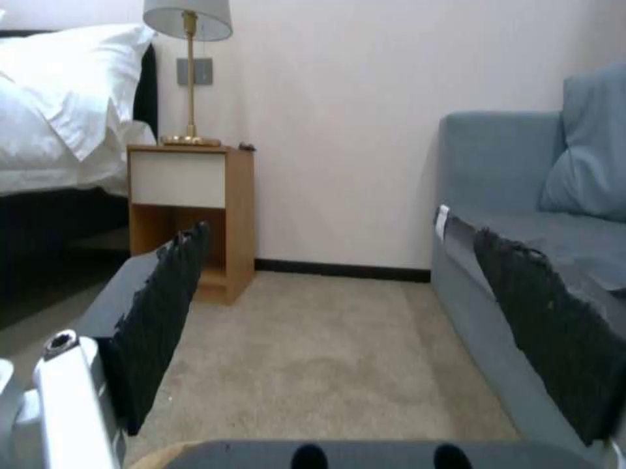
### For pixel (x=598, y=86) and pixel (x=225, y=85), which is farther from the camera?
pixel (x=225, y=85)

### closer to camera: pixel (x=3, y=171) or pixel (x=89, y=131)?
pixel (x=3, y=171)

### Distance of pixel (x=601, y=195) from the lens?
~978 millimeters

